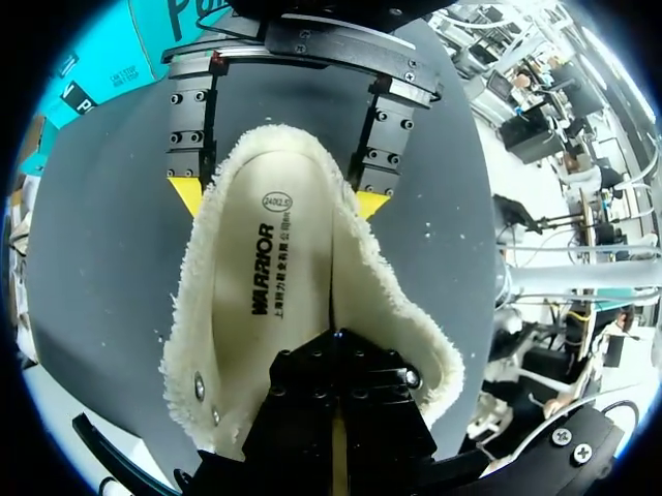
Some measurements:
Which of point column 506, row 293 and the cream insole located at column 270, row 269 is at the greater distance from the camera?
Point column 506, row 293

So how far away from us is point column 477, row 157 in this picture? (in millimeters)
218 mm

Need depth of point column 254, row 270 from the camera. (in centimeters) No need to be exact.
11 cm

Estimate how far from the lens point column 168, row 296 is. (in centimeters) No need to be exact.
12 cm

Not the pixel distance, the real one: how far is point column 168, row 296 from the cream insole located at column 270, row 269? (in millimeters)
87 mm

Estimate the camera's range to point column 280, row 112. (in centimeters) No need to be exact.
15 cm

